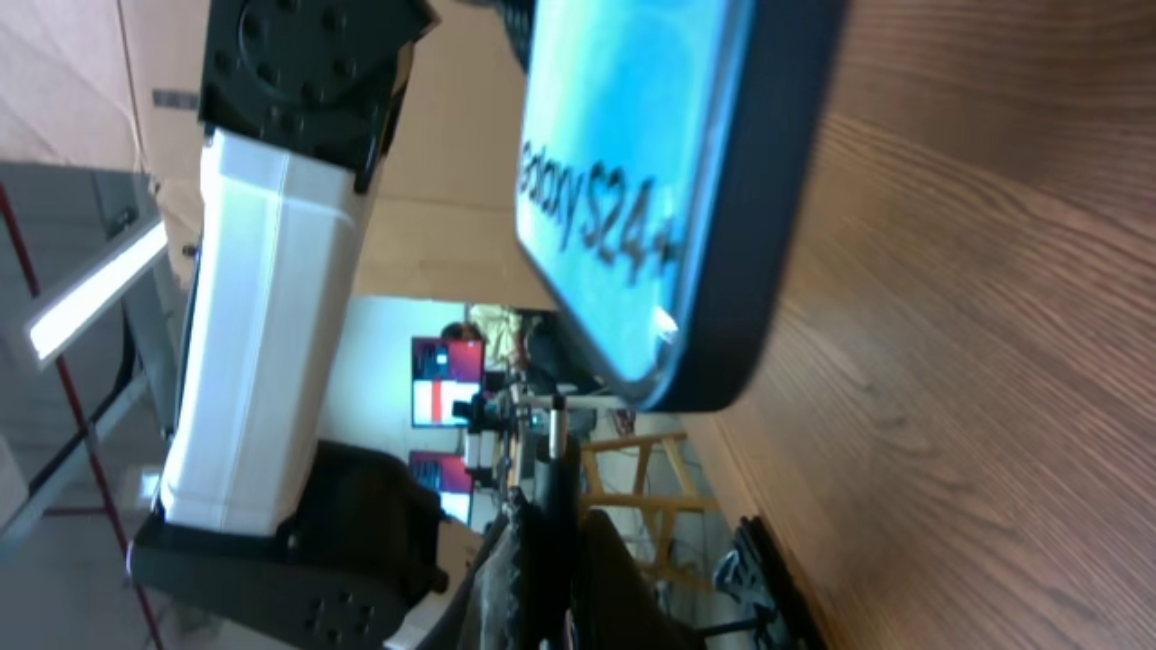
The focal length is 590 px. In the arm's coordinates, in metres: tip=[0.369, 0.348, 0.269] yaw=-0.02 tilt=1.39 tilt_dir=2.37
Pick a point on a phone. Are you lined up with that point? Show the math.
Phone: at (676, 83)
Going straight down, the gripper lands: right of the picture
Error right in the picture ≈ 0.064 m (measured in the arm's xy plane; from this camera angle, the point appears left of the landing spot)
Error up in the picture ≈ 0.035 m
Picture right, in the arm's axes = (cos(yaw), sin(yaw)) = (cos(-0.02), sin(-0.02)) = (1.000, -0.020)
Picture up, in the arm's axes = (-sin(yaw), cos(yaw)) = (0.020, 1.000)
Move = error right * picture right + error up * picture up = 0.064 * (1.000, -0.020) + 0.035 * (0.020, 1.000) = (0.065, 0.034) m
New position = tip + move = (0.369, 0.348) + (0.065, 0.034) = (0.434, 0.382) m
Distance to move = sqrt(0.065^2 + 0.034^2) = 0.073 m
Lined up (within 0.02 m)? 0.073 >= 0.02, so no
